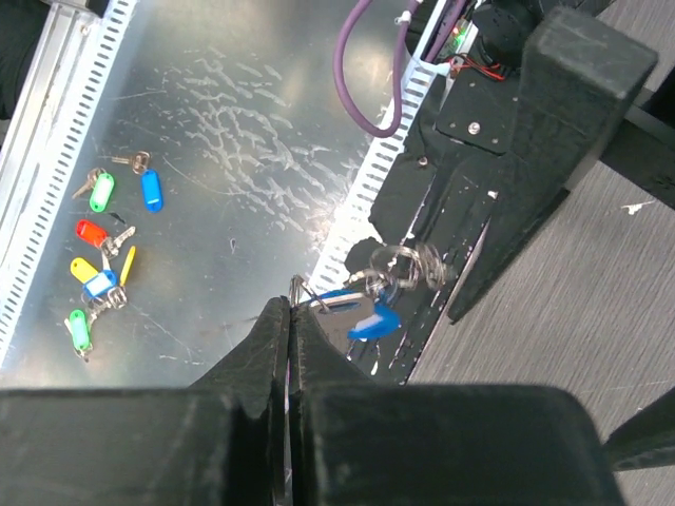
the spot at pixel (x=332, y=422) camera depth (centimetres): 3.5
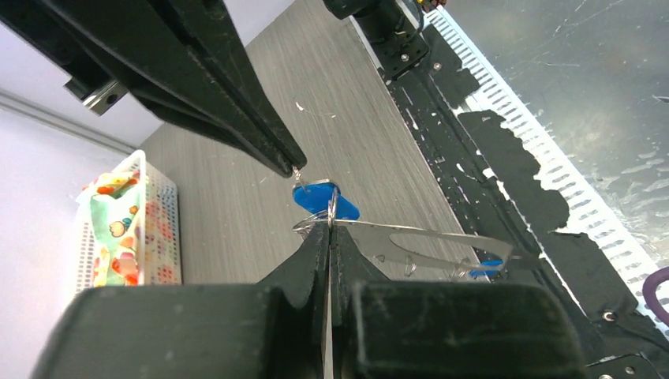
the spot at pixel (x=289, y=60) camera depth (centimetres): 68.5
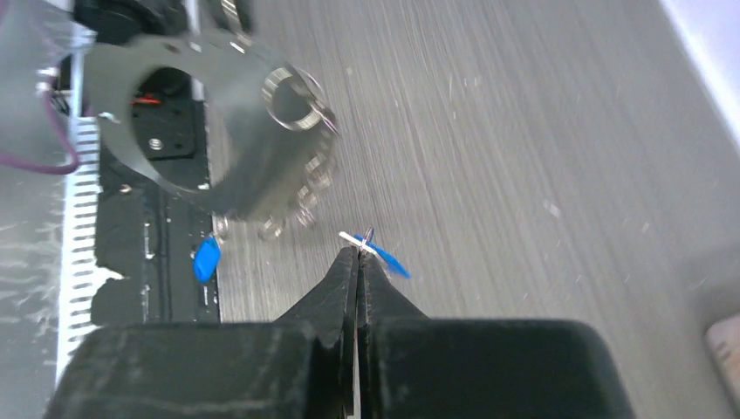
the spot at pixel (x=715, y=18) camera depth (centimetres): 56.8
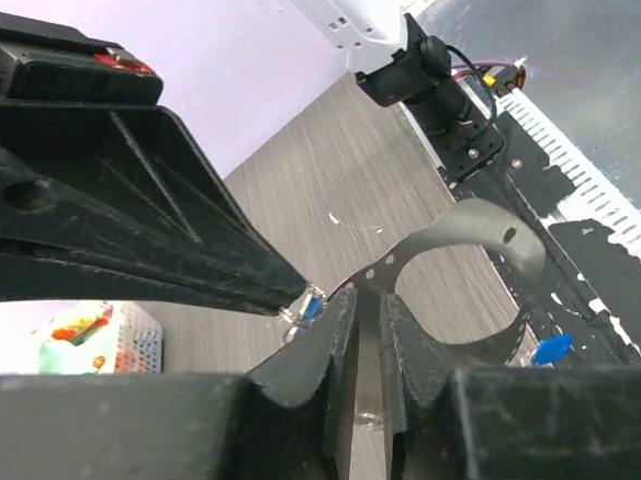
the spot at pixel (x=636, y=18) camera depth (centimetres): 46.1
